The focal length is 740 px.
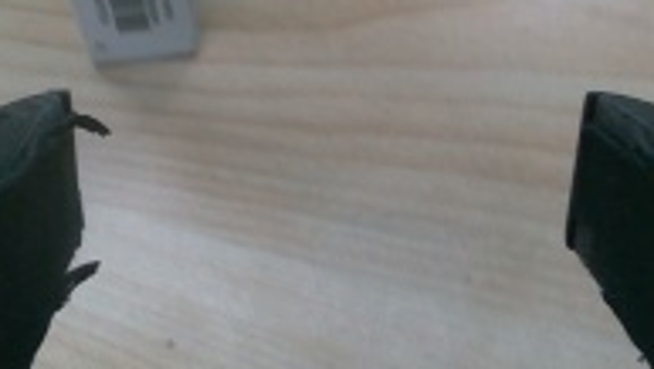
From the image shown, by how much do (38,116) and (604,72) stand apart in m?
0.142

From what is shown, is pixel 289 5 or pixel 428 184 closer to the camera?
pixel 428 184

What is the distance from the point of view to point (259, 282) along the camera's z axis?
6.27 inches

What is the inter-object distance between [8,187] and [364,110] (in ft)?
0.375

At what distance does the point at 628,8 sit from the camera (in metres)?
0.194

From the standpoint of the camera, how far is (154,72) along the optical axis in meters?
0.185

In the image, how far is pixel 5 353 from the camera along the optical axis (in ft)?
0.249

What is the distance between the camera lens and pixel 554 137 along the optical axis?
0.578 feet

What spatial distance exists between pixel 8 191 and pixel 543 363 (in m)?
0.112

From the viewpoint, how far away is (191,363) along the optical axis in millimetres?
151

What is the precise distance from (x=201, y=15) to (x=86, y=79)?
0.115 ft

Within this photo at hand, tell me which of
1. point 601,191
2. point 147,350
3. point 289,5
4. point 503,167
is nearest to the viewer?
point 601,191

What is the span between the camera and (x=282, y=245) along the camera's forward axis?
0.535 ft

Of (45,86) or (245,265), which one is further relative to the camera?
(45,86)

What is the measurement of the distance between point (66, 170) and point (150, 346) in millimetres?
69

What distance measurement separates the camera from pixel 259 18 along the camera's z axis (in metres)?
0.193

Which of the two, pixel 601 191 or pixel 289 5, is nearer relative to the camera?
pixel 601 191

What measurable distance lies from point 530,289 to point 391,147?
43 millimetres

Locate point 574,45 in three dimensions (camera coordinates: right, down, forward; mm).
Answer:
(62, -36, 189)

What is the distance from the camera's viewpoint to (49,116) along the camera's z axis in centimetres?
9.0

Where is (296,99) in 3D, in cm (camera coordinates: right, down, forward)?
(-0.8, -2.1, 18.1)

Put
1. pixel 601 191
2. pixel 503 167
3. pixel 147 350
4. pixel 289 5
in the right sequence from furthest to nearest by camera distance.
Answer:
pixel 289 5 > pixel 503 167 > pixel 147 350 > pixel 601 191

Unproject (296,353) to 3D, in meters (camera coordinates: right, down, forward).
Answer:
(-0.006, 0.033, 0.152)
